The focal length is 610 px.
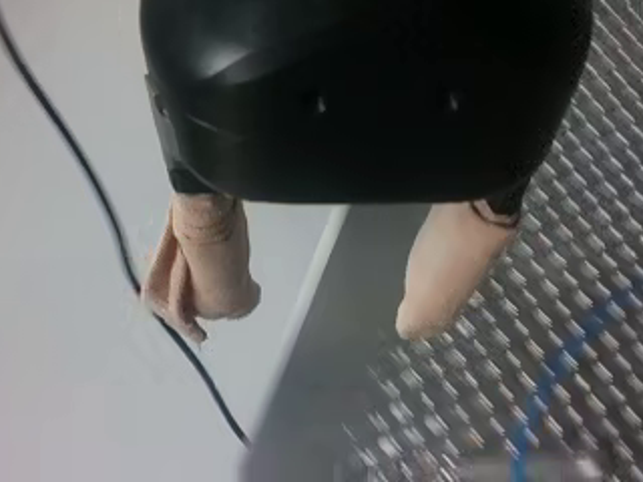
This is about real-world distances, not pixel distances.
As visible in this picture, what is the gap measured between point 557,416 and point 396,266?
0.122 meters

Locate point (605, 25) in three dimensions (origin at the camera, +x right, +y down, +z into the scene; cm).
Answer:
(20.2, -15.4, 45.0)

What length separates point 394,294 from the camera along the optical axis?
1.199 ft

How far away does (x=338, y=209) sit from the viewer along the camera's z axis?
38.6 centimetres

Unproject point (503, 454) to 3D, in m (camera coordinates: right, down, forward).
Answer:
(0.099, 0.117, 0.334)

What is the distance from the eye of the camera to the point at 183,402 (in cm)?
34.9

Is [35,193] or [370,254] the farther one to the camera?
[35,193]

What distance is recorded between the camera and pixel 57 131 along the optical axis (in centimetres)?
41.7

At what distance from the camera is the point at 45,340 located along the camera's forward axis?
1.186 ft

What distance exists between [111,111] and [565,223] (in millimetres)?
311

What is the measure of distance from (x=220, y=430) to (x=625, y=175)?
11.84 inches

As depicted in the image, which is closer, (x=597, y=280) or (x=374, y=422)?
(x=374, y=422)

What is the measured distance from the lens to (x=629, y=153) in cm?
41.1

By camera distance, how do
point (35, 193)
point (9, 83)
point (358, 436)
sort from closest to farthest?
point (358, 436), point (35, 193), point (9, 83)

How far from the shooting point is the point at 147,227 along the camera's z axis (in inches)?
15.42

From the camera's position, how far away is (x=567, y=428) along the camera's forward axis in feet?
1.123

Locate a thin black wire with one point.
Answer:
[113,219]

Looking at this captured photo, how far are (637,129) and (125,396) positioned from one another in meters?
0.370
